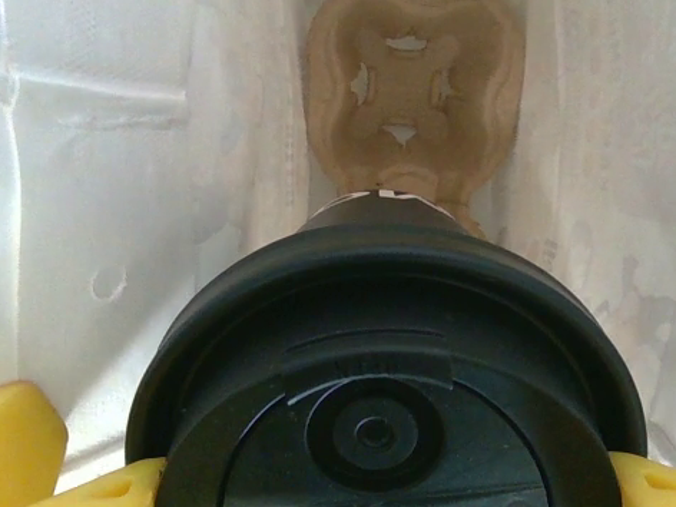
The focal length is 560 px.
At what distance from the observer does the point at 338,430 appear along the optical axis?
0.243 feet

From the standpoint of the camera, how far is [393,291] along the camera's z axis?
7.9cm

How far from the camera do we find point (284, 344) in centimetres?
7.4

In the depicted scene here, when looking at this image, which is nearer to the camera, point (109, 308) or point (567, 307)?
point (567, 307)

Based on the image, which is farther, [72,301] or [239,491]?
[72,301]

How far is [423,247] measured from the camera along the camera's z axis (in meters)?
0.078

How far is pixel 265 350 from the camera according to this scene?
75mm

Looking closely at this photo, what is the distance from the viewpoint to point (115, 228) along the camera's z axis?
0.373 ft

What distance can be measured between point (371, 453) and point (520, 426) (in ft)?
0.066

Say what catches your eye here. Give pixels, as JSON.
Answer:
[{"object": "brown pulp cup carrier", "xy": [408, 80]}]

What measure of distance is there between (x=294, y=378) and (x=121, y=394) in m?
0.065

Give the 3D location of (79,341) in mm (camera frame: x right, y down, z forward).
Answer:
(-49, 17, 109)

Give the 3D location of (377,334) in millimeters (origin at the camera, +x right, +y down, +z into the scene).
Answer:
(5, 10, 71)

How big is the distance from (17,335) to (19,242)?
0.055ft

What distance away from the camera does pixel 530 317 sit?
81 mm

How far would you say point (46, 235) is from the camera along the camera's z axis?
0.099 metres
